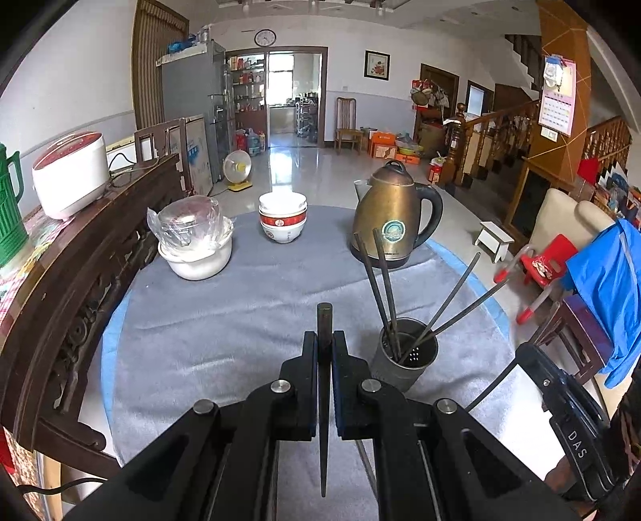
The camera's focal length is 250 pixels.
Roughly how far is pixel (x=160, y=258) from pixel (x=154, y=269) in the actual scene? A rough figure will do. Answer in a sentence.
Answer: The segment joining pixel (x=160, y=258) and pixel (x=154, y=269) has a length of 4cm.
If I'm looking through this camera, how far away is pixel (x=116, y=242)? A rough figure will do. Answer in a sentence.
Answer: Measured from the camera, pixel (x=116, y=242) is 44cm away.
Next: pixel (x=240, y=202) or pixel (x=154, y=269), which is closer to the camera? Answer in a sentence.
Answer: Between pixel (x=240, y=202) and pixel (x=154, y=269), the lens is nearest to pixel (x=154, y=269).
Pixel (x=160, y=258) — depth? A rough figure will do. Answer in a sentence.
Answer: The camera sees pixel (x=160, y=258) at a depth of 55cm.
